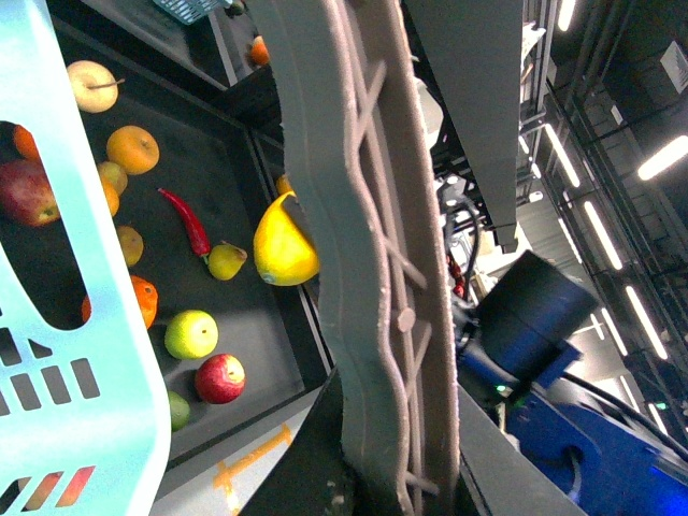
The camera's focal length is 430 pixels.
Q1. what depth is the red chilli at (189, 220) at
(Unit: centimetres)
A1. 81.1 centimetres

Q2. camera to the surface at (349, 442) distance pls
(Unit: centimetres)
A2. 6.4 centimetres

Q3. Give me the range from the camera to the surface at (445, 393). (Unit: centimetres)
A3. 6.4 centimetres

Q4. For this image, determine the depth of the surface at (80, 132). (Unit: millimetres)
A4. 193 millimetres

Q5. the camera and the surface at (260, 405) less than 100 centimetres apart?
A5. yes

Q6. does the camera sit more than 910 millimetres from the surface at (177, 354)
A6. no

